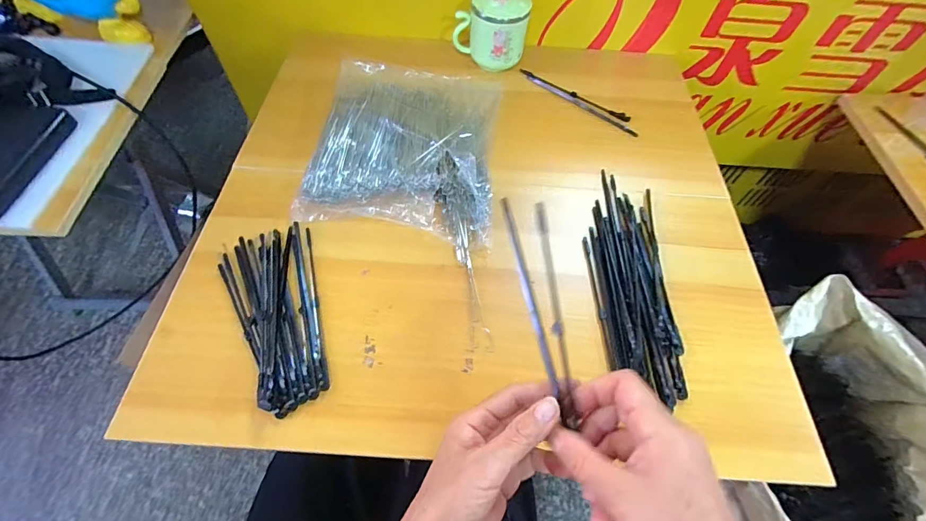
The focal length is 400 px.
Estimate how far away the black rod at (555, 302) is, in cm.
27.8
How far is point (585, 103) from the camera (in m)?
0.554
